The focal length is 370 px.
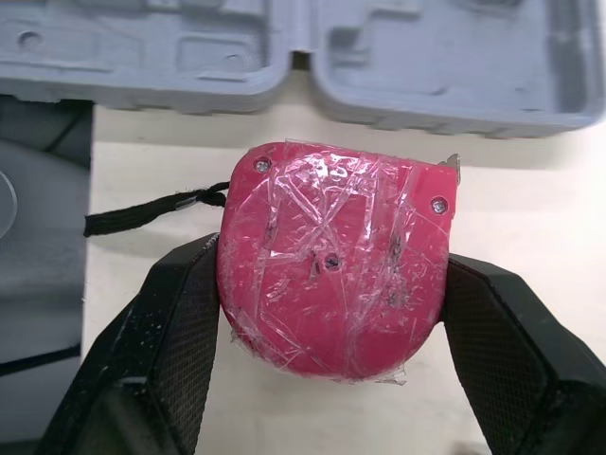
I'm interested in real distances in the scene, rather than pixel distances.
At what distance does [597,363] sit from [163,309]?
73mm

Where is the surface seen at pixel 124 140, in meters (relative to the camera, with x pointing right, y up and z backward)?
(-0.063, 0.032, -0.132)

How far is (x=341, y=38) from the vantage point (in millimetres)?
137

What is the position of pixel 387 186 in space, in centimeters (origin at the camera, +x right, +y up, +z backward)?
(2.1, 1.1, -9.1)

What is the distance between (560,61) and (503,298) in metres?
0.142

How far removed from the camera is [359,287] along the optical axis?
0.285 ft

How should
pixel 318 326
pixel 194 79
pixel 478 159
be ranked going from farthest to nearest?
pixel 478 159
pixel 194 79
pixel 318 326

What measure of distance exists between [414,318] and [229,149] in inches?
3.49

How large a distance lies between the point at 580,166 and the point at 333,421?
0.151 meters

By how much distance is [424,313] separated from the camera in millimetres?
88

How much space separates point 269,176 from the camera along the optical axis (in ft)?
0.299

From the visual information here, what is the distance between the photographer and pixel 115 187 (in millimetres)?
129

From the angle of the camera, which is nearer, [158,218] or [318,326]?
[318,326]

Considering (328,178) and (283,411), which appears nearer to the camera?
(328,178)

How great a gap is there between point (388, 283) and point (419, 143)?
3.27 inches

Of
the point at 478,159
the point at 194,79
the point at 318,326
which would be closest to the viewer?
the point at 318,326

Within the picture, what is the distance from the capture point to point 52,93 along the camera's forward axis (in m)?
0.120

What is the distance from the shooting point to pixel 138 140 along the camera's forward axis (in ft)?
0.434

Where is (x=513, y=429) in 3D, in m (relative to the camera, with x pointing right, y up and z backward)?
(0.037, -0.035, -0.064)

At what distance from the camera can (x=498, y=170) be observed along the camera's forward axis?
154 millimetres

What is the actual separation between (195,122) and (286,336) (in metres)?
0.090

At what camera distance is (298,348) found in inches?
3.36

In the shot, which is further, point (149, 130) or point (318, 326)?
point (149, 130)
